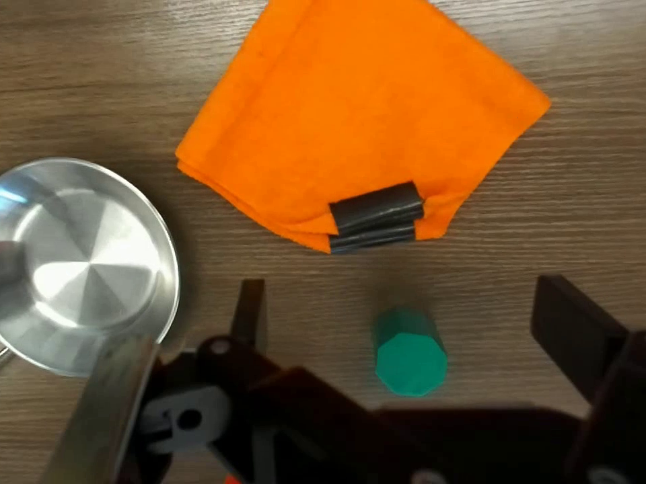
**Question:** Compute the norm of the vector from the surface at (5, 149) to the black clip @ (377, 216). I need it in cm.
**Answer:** 24.1 centimeters.

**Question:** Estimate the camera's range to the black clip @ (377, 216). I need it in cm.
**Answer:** 28.1 centimeters.

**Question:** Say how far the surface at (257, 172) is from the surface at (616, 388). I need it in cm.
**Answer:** 22.9 centimeters.

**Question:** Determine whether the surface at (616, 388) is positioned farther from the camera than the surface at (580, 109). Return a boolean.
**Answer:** False

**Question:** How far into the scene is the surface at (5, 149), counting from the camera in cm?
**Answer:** 31.4 centimeters.

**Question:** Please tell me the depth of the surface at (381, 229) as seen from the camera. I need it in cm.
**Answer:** 29.0 centimeters.

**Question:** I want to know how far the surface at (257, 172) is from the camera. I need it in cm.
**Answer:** 29.0 centimeters.

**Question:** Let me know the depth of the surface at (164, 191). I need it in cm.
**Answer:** 31.3 centimeters.

